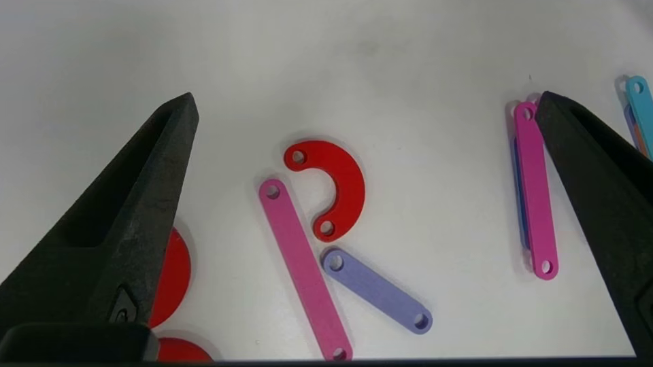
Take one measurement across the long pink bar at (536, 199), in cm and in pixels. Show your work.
True span ≈ 13.0 cm
Opposite edges: (524, 103), (546, 279)
Span in the image = √((546 − 524)² + (279 − 103)²) = 177 px
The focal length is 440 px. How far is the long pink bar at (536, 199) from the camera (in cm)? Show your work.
Distance from the camera = focal length × true span / span in the image = 440 × 13.0 / 177 = 32.3 cm
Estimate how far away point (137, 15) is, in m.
0.287
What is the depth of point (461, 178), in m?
0.321
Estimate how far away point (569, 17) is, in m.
0.363
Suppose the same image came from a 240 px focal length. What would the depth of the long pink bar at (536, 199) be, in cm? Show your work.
Distance from the camera = focal length × true span / span in the image = 240 × 13.0 / 177 = 17.6 cm
